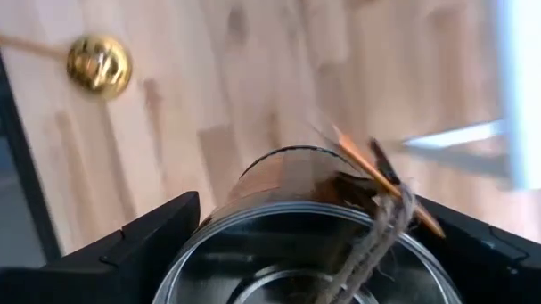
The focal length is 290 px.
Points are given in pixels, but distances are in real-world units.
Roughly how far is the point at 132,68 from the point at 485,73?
1.247ft

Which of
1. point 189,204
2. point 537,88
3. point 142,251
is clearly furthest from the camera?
point 537,88

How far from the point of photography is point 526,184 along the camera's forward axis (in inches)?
6.53

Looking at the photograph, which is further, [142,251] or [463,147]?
[463,147]

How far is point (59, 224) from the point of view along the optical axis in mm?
327

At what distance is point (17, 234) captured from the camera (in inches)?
12.95

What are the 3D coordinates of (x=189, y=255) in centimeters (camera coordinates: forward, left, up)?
(6.6, 1.9, -2.4)

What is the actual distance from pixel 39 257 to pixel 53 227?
4.0 cm

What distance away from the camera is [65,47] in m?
0.305

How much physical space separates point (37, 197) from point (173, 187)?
0.153m

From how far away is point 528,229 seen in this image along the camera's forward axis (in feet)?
1.076

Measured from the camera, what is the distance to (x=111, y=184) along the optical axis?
0.322m

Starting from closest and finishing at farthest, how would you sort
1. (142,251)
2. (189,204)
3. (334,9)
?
(142,251)
(189,204)
(334,9)

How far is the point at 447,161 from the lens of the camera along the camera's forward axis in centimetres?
31.0

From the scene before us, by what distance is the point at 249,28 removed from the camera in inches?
11.95

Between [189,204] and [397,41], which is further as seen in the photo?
[397,41]

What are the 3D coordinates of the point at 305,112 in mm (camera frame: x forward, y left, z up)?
(314, -38, 42)

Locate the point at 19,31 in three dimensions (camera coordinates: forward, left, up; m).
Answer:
(0.303, 0.263, 0.126)

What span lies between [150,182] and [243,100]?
0.139 meters

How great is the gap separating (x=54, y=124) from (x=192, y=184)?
0.163m

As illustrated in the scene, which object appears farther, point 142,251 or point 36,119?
point 36,119

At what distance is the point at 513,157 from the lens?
16.4cm
